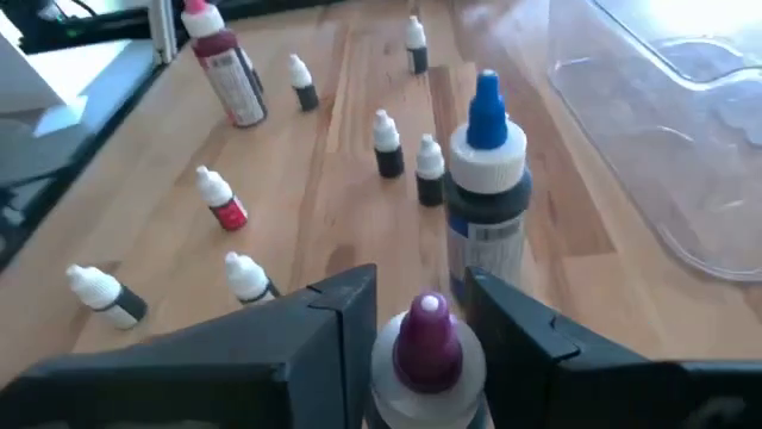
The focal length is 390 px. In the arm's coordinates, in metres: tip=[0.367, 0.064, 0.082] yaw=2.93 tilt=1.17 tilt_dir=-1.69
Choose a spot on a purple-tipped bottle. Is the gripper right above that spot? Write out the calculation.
Purple-tipped bottle: at (426, 361)
Going straight down, the gripper lands at: (452, 401)
Error right in the picture: about 0.000 m
Error up in the picture: about -0.031 m (measured in the arm's xy plane; from this camera angle, the point appears above the landing spot)
Picture right, in the arm's axes = (cos(yaw), sin(yaw)) = (cos(2.93), sin(2.93)) = (-0.978, 0.210)
Picture up, in the arm's axes = (-sin(yaw), cos(yaw)) = (-0.210, -0.978)
Move = error right * picture right + error up * picture up = 0.000 * (-0.978, 0.210) + (-0.031) * (-0.210, -0.978) = (0.007, 0.030) m
Goal = tip + move = (0.367, 0.064) + (0.007, 0.030) = (0.374, 0.094) m
Distance to move = sqrt(0.007^2 + 0.030^2) = 0.031 m
Lined up (within 0.02 m)? 0.031 >= 0.02, so no
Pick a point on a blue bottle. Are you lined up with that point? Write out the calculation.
Blue bottle: at (488, 178)
Going straight down, the gripper lands at: (452, 401)
Error right in the picture: about 0.025 m
Error up in the picture: about 0.041 m
Picture right, in the arm's axes = (cos(yaw), sin(yaw)) = (cos(2.93), sin(2.93)) = (-0.978, 0.210)
Picture up, in the arm's axes = (-sin(yaw), cos(yaw)) = (-0.210, -0.978)
Move = error right * picture right + error up * picture up = 0.025 * (-0.978, 0.210) + 0.041 * (-0.210, -0.978) = (-0.033, -0.035) m
Goal = tip + move = (0.367, 0.064) + (-0.033, -0.035) = (0.334, 0.029) m
Distance to move = sqrt((-0.033)^2 + (-0.035)^2) = 0.048 m
Lined up (within 0.02 m)? 0.048 >= 0.02, so no
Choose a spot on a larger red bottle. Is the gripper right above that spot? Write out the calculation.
Larger red bottle: at (218, 51)
Going straight down, the gripper lands at: (452, 401)
Error right in the picture: about -0.146 m
Error up in the picture: about 0.238 m
Picture right, in the arm's axes = (cos(yaw), sin(yaw)) = (cos(2.93), sin(2.93)) = (-0.978, 0.210)
Picture up, in the arm's axes = (-sin(yaw), cos(yaw)) = (-0.210, -0.978)
Move = error right * picture right + error up * picture up = -0.146 * (-0.978, 0.210) + 0.238 * (-0.210, -0.978) = (0.093, -0.263) m
Goal = tip + move = (0.367, 0.064) + (0.093, -0.263) = (0.460, -0.199) m
Distance to move = sqrt(0.093^2 + (-0.263)^2) = 0.279 m
Lined up (within 0.02 m)? 0.279 >= 0.02, so no
